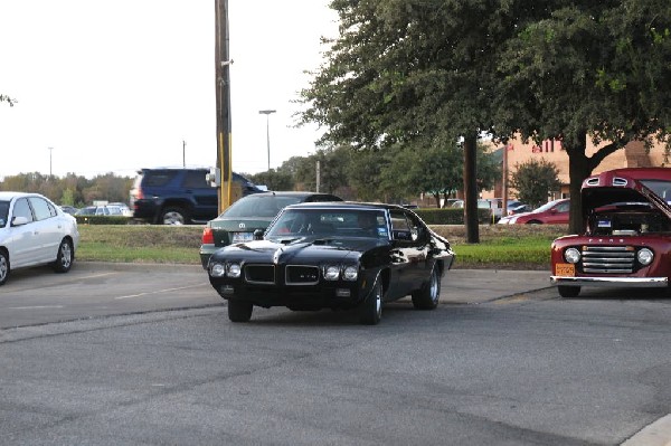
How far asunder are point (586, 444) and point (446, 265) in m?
8.55

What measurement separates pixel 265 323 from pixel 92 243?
49.2 ft

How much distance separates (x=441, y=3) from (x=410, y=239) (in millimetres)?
8458

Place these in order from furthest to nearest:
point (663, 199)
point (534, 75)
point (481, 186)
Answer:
1. point (481, 186)
2. point (534, 75)
3. point (663, 199)

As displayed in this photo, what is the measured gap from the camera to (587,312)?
14242 millimetres

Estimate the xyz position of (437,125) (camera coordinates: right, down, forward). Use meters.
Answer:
(1.98, -1.88, 21.42)

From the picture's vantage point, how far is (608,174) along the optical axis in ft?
56.0

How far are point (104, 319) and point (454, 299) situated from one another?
5510 millimetres

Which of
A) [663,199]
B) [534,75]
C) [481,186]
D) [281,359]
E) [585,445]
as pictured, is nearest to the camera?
[585,445]

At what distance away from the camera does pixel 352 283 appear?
11.8 meters

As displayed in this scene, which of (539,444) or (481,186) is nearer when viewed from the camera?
(539,444)

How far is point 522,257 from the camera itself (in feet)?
72.2

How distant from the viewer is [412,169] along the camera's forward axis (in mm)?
58375

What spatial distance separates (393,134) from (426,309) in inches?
380

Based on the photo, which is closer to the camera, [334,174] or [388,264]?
[388,264]

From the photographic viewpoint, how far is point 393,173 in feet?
197

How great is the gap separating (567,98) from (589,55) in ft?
3.38

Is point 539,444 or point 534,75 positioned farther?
point 534,75

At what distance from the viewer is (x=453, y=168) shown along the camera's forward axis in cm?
5916

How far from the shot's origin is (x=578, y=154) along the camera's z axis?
971 inches

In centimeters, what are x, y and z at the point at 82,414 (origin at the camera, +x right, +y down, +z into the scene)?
(-166, 126, 728)

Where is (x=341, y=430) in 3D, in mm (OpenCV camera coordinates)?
(39, 1307, 6965)

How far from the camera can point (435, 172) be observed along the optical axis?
58531 millimetres
